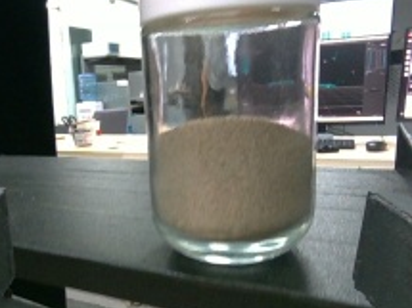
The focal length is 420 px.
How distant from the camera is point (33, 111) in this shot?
4.536ft

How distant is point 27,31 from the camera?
4.383 feet

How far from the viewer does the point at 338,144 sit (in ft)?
5.13

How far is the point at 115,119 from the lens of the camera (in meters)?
3.74

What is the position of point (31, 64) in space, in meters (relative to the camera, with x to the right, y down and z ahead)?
(-0.588, -0.306, 1.356)

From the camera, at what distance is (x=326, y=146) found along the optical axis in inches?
60.74

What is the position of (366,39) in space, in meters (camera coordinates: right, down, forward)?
(0.618, -0.446, 1.768)

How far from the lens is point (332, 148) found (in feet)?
5.00

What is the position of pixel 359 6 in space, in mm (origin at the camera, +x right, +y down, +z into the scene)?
(1236, -1207, 3724)

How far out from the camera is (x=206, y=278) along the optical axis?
0.12m

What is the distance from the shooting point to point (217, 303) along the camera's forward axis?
12.0cm

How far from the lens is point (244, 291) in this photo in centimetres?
11.7
